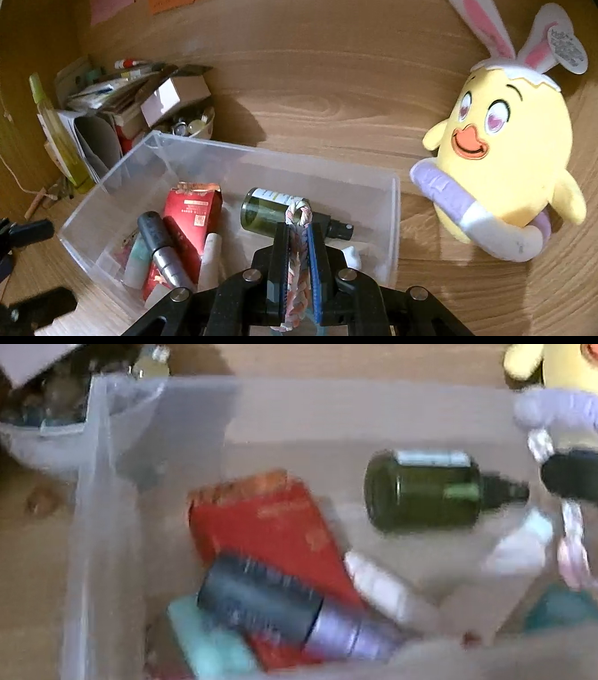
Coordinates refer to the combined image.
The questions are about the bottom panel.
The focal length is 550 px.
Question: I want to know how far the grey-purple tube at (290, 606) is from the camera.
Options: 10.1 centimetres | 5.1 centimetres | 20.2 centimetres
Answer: 20.2 centimetres

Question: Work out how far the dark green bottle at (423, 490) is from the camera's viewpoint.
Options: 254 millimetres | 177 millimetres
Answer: 254 millimetres

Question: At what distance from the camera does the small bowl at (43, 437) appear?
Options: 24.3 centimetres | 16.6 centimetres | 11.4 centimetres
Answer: 24.3 centimetres

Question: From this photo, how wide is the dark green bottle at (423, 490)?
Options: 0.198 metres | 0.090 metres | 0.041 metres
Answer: 0.041 metres

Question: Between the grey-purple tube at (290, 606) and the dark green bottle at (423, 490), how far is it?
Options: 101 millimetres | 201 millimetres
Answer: 101 millimetres

